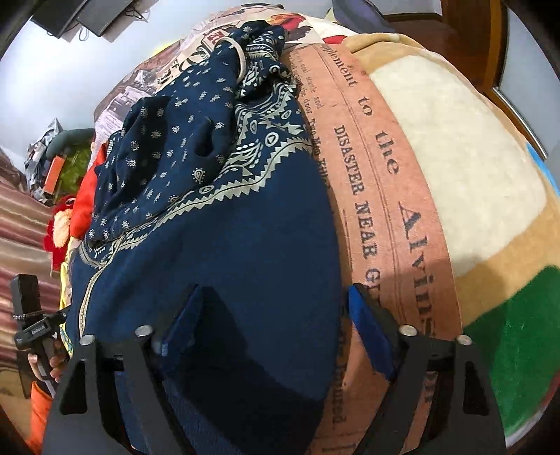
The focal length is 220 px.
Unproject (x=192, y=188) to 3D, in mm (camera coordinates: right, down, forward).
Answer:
(-63, -33, 158)

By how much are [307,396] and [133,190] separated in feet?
0.796

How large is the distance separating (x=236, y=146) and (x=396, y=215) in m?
0.137

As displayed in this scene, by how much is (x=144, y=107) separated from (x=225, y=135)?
0.363 feet

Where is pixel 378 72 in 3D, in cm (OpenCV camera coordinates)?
(9.8, -14.8, 14.3)

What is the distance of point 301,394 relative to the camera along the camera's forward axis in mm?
92

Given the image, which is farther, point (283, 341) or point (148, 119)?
point (148, 119)

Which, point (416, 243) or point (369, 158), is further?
point (369, 158)

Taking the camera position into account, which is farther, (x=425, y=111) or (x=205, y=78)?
(x=205, y=78)

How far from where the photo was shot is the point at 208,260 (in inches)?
4.94

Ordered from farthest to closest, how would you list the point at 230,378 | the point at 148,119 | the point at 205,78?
1. the point at 205,78
2. the point at 148,119
3. the point at 230,378

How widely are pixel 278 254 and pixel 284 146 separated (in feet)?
0.272

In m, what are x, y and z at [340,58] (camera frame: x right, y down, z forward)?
(0.074, -0.190, 0.173)

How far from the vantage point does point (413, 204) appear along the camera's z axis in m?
0.109

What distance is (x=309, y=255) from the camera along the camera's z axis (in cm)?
11.9

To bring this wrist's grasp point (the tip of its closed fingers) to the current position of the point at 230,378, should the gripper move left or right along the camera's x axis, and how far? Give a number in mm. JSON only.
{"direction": "left", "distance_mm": 24}

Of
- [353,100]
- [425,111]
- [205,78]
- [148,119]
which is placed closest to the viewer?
[425,111]

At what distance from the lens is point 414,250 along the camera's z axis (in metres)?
0.101

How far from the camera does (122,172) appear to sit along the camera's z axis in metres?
0.187

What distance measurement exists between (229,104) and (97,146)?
60.9 centimetres

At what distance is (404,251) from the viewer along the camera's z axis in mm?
105

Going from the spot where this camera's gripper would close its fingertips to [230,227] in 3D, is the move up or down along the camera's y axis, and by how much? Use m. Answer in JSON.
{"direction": "up", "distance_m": 0.039}

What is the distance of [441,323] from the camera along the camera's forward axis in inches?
3.19

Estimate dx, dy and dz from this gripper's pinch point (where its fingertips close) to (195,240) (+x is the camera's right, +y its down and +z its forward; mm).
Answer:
(-51, -30, 2)

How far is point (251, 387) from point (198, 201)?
0.404 feet

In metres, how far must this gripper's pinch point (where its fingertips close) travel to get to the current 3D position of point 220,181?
0.088

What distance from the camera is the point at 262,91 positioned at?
0.652ft
